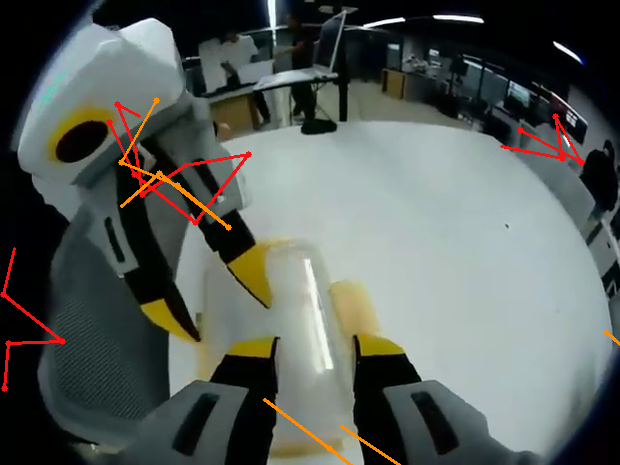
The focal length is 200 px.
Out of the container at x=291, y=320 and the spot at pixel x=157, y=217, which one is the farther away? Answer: spot at pixel x=157, y=217
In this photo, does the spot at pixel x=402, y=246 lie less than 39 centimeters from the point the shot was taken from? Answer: Yes
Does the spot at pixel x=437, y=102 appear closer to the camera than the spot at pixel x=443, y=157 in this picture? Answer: No
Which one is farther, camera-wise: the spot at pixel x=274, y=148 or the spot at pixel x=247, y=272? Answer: spot at pixel x=274, y=148
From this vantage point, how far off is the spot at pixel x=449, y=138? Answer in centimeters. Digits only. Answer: 52.3
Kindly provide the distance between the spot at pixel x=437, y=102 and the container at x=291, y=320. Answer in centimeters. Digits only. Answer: 533.5
